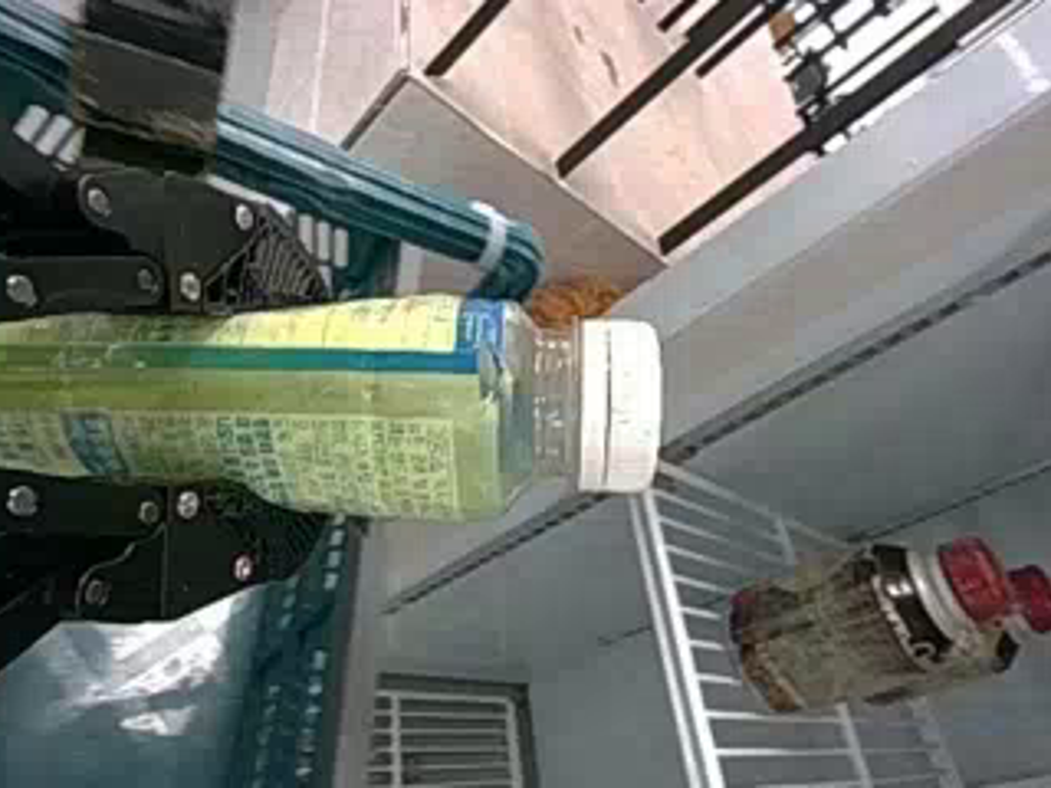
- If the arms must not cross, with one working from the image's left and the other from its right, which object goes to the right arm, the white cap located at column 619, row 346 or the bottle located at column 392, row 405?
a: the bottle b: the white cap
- b: the white cap
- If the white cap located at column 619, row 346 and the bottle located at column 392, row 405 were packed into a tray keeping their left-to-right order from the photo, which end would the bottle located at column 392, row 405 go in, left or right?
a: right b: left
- b: left
